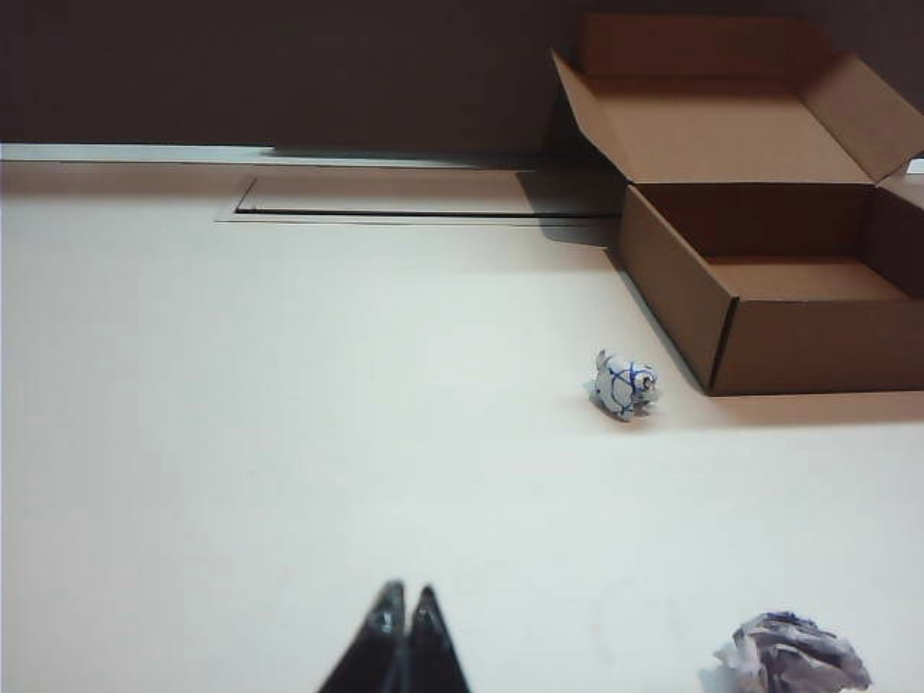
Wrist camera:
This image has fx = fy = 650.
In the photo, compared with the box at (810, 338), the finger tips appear lower.
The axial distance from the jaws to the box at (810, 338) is 25.5 centimetres.
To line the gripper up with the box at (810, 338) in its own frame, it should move 19.1 centimetres to the right and 9.1 centimetres down.
